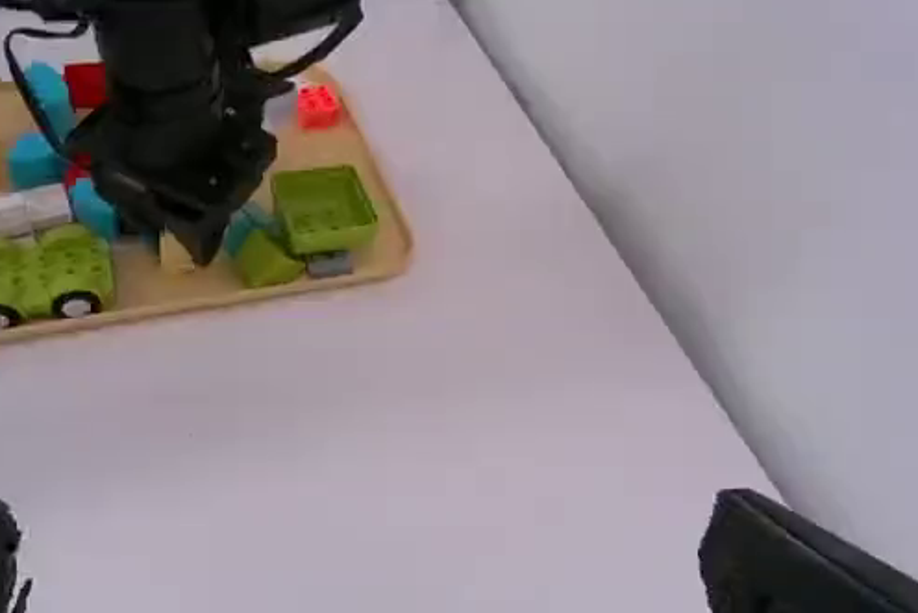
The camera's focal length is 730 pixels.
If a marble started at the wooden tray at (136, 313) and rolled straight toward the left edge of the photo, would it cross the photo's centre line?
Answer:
no
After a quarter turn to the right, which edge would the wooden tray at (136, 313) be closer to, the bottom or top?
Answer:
top
